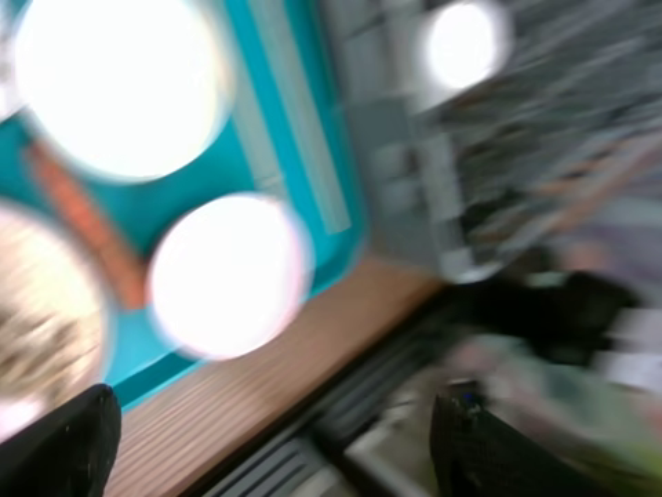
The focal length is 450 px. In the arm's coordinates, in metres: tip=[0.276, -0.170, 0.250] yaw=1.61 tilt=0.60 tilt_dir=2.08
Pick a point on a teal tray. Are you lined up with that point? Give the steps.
Teal tray: pixel (277, 153)
Going straight down, the gripper lands at: (90, 240)
Offset right in the image ≈ 0.149 m
Offset up in the image ≈ 0.057 m
Image right, in the arm's axes = (cos(yaw), sin(yaw)) = (cos(1.61), sin(1.61)) = (-0.039, 0.999)
Image up, in the arm's axes = (-sin(yaw), cos(yaw)) = (-0.999, -0.039)
Move = offset right · image right + offset up · image up = 0.149 · (-0.039, 0.999) + 0.057 · (-0.999, -0.039) = (-0.063, 0.147) m
New position = tip + move = (0.276, -0.170) + (-0.063, 0.147) = (0.213, -0.023) m
Distance to move = √((-0.063)² + 0.147²) = 0.160 m
Lined up (within 0.02 m)? 0.160 ≥ 0.02, so no
